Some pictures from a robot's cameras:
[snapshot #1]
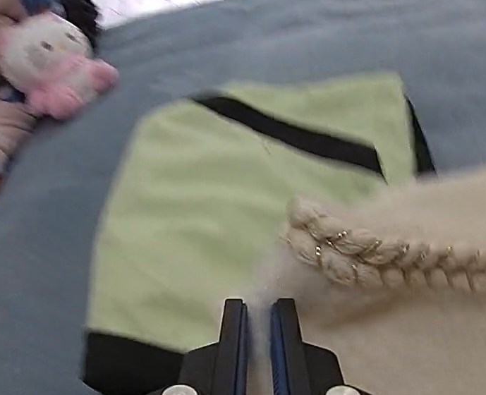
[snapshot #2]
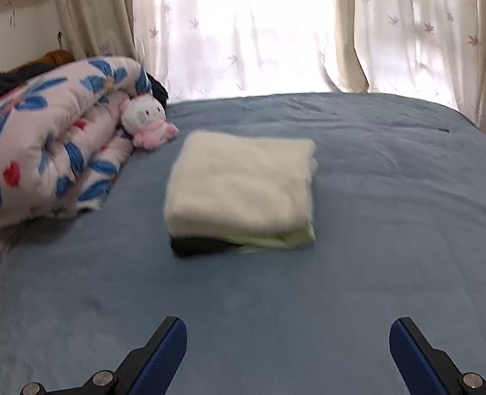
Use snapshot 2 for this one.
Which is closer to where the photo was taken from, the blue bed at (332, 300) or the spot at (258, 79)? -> the blue bed at (332, 300)
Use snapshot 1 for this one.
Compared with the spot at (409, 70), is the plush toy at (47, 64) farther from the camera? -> yes
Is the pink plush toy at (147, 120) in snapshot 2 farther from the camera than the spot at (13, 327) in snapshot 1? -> yes
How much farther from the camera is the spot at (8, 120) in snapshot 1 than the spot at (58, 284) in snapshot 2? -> 129 millimetres
